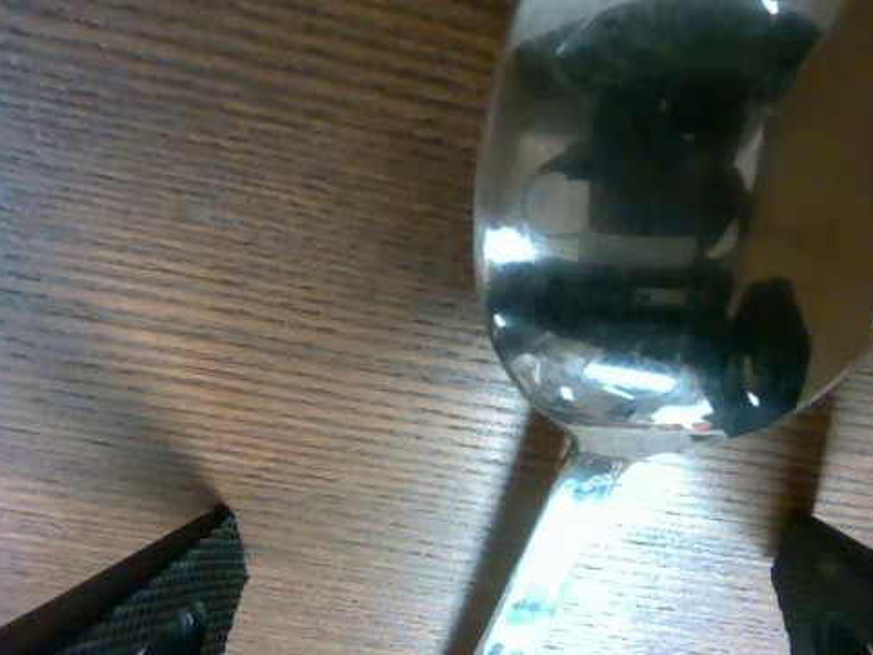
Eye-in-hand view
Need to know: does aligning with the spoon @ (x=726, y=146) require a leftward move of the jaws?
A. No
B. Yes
A.
